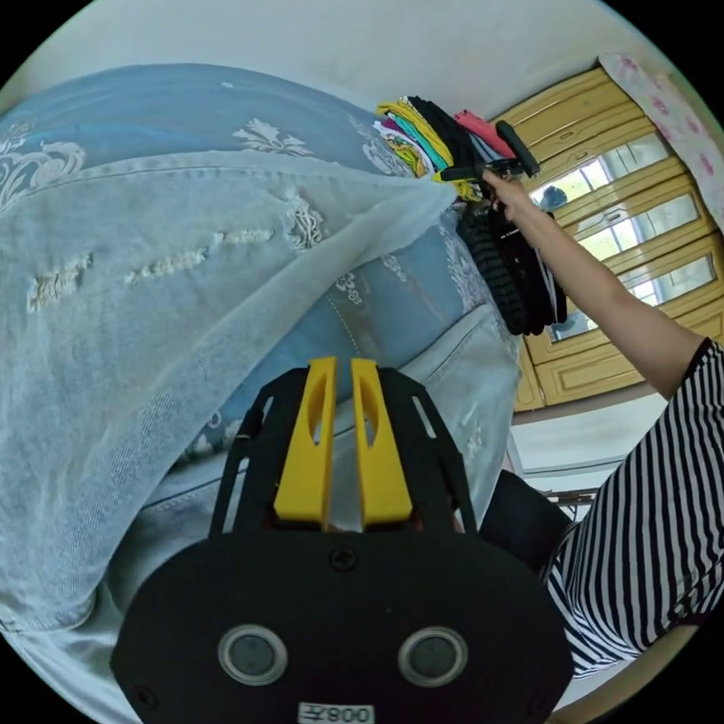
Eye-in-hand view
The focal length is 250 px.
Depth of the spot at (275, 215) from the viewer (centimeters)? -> Close to 28 centimeters.
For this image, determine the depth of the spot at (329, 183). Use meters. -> It's roughly 0.38 meters from the lens.
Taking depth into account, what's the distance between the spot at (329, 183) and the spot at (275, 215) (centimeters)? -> It's about 17 centimeters.
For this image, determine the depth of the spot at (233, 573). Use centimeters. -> The spot at (233, 573) sits about 4 centimeters away.
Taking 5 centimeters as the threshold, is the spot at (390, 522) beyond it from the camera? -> yes
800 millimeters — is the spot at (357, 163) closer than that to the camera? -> yes
